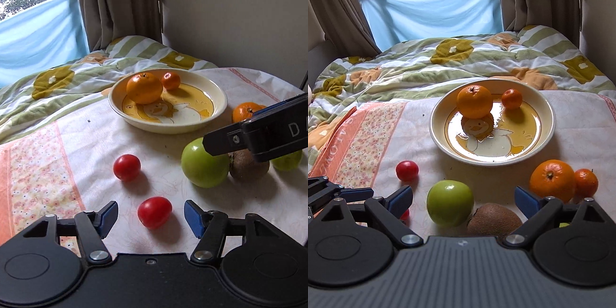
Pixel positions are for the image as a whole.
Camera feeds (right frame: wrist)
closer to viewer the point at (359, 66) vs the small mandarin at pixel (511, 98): The small mandarin at pixel (511, 98)
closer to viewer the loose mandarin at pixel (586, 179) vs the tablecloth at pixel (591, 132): The loose mandarin
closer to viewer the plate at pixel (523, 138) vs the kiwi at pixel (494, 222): The kiwi
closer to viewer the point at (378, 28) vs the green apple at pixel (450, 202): The green apple at pixel (450, 202)
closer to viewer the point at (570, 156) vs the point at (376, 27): The point at (570, 156)
